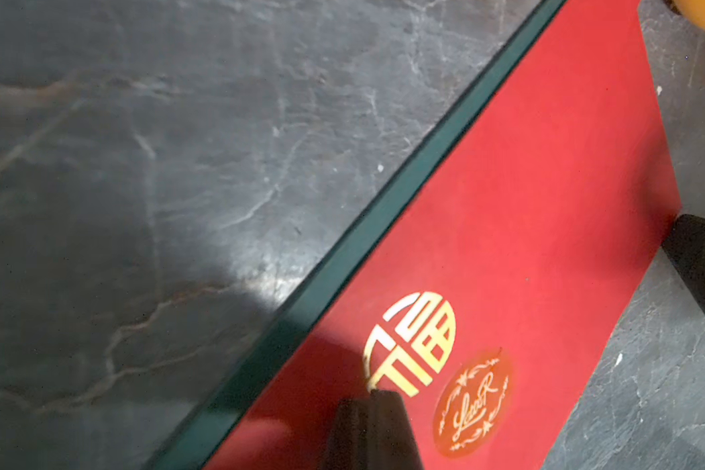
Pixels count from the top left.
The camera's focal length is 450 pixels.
Operator: What is the up/down distance the TCP must travel in the tool frame to align with the dark green envelope at column 434, row 156?
Robot: 4.7 cm up.
Operator: How far off is the dark green envelope at column 434, row 156 from whoever took this picture?
Robot: 9.7 cm.
Operator: How far must I translate sideways so my jaws align with the dark green envelope at column 434, row 156?
Robot: 1.4 cm right.
